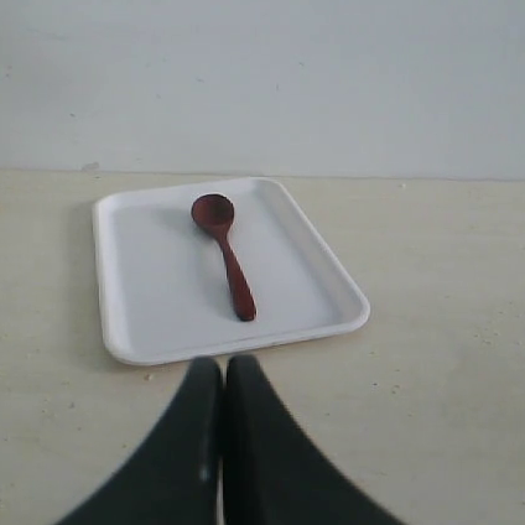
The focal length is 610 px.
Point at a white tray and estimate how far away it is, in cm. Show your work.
Location: (162, 284)
Opposite edges: (100, 284), (330, 251)
Size in pixels = sqrt((330 - 100)^2 + (284 - 251)^2) = 232 px
Real size: about 19.5 cm
Distance from the camera = focal length * real size / size in pixels = 610 * 19.5 / 232 = 51.3 cm
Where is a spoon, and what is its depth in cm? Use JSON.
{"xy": [212, 212], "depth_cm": 57.5}
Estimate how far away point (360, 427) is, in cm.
36.8
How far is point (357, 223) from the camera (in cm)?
58.6
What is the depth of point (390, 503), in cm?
32.4
